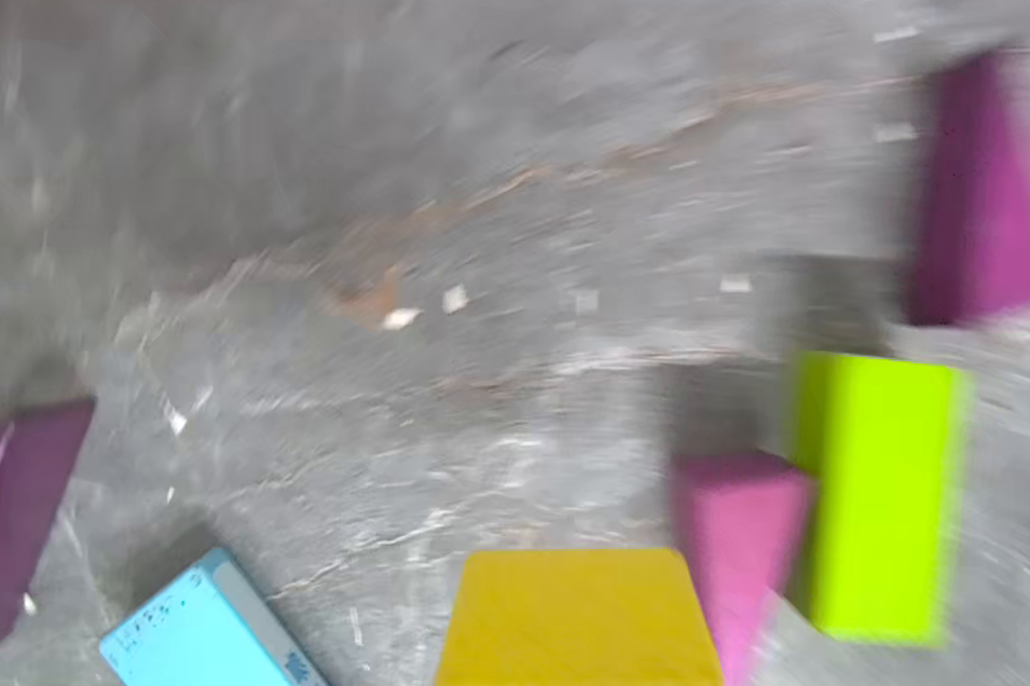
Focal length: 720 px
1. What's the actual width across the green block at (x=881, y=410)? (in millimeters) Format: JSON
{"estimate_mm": 33}
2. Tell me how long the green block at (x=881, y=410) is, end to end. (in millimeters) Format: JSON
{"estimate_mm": 60}
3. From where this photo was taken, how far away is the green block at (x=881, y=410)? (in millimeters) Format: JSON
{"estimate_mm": 163}
